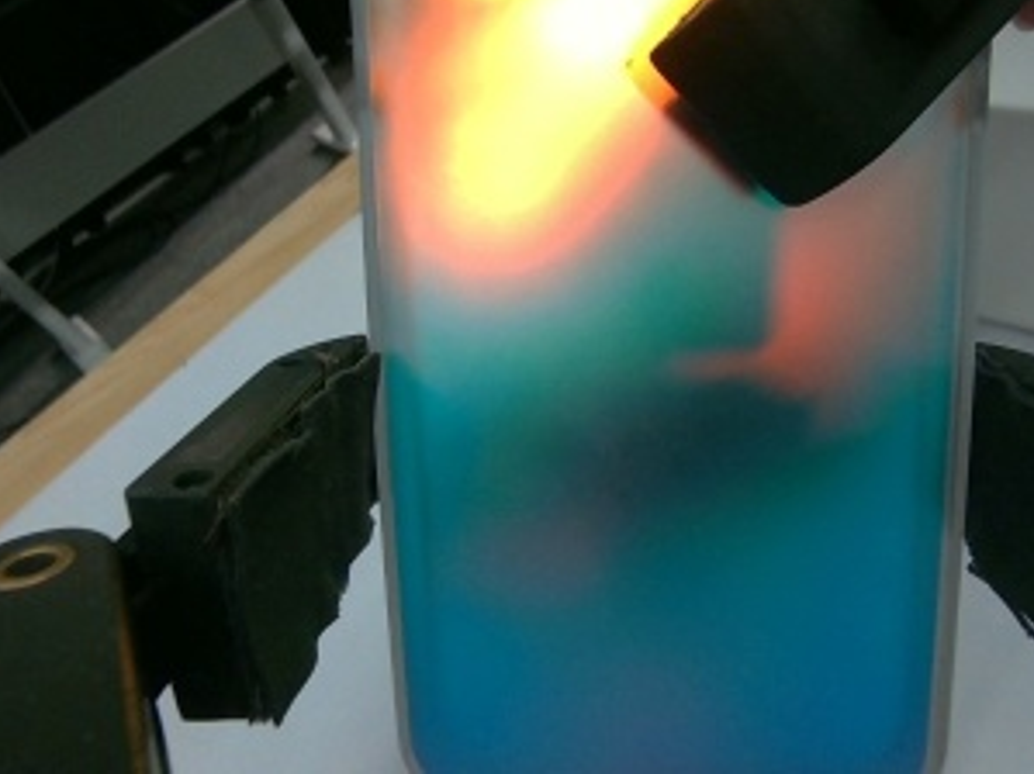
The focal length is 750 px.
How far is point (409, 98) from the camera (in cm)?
8.3
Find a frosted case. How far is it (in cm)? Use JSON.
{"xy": [672, 464], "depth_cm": 8.4}
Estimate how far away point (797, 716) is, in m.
0.086
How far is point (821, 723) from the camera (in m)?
0.086
